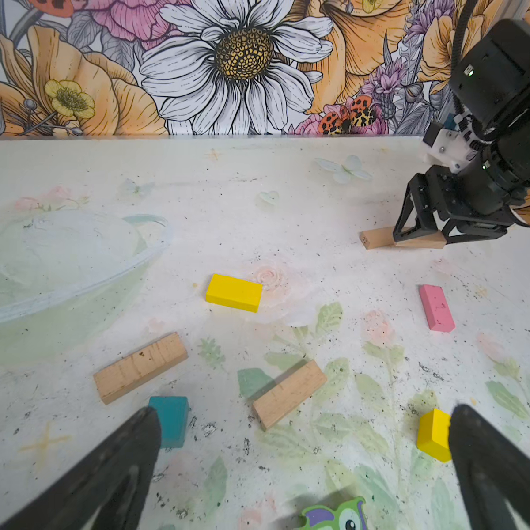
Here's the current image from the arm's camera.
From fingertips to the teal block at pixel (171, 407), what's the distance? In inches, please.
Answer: 7.9
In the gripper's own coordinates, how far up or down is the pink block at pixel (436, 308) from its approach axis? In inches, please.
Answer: down: 5.9
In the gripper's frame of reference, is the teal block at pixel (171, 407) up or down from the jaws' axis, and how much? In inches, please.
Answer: down: 5.1
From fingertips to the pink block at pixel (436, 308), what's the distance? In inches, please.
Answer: 13.8
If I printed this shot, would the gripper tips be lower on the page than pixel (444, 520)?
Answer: no
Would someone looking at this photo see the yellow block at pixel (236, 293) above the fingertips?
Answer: yes
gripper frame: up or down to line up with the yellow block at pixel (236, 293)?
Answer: down
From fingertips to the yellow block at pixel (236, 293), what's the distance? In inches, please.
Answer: 10.5
